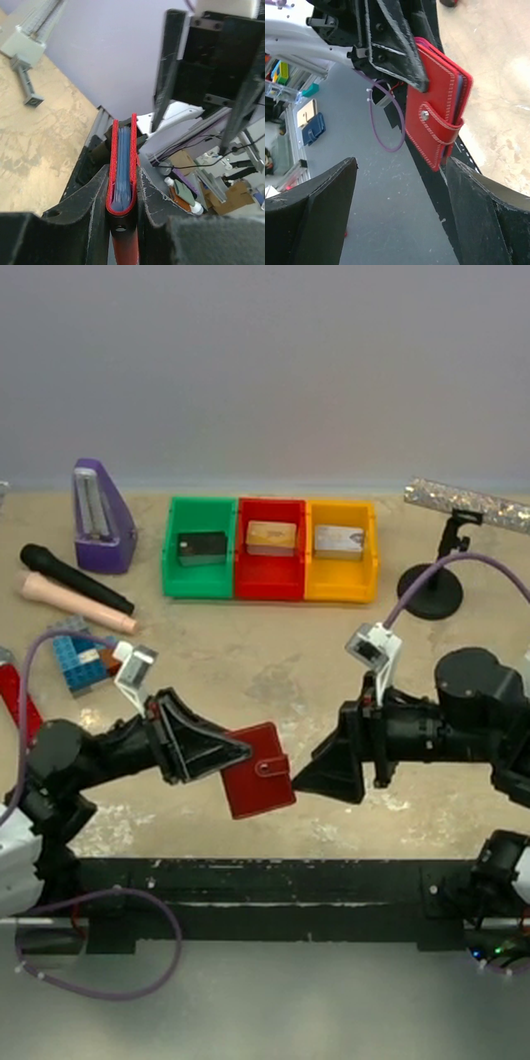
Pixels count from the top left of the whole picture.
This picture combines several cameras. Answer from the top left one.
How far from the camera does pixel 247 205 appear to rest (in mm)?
2600

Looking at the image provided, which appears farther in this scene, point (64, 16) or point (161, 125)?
point (64, 16)

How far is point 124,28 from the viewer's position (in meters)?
0.669

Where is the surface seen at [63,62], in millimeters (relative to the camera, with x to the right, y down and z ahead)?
(-230, -235, 722)

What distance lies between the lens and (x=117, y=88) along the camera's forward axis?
0.766m

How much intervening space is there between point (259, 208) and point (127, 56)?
262.4cm

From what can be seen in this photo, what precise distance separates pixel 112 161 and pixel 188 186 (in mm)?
855

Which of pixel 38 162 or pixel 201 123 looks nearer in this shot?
pixel 38 162

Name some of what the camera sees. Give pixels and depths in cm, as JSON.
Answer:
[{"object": "card holder", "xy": [122, 160], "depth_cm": 12.6}]

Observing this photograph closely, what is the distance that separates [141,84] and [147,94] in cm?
4.3

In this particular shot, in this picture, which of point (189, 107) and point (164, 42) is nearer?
point (164, 42)

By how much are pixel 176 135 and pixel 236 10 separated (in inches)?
25.83

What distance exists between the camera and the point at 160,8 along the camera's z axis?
64.1 cm

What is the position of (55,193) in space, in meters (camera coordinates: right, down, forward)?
(-0.145, 0.115, 0.404)

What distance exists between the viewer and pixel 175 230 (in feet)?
0.121

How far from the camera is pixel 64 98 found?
63.7 centimetres

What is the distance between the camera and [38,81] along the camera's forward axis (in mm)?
576

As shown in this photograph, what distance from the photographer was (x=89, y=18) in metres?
0.657
